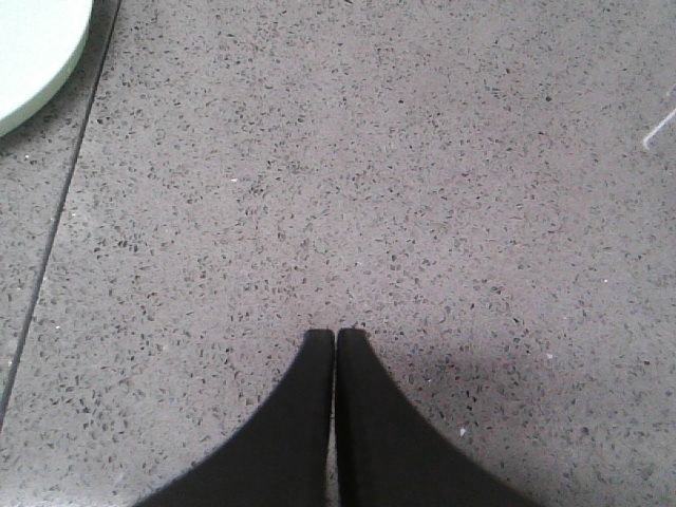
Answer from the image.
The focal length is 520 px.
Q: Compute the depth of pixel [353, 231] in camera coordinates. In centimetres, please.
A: Depth: 24.1 centimeters.
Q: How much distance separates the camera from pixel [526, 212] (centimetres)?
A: Estimated at 25.9 centimeters.
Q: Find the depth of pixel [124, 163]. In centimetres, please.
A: 24.2 centimeters from the camera.
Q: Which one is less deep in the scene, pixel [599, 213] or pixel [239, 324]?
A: Pixel [239, 324] is the nearer one.
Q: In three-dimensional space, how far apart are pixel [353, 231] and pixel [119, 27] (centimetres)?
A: About 16.5 centimeters apart.
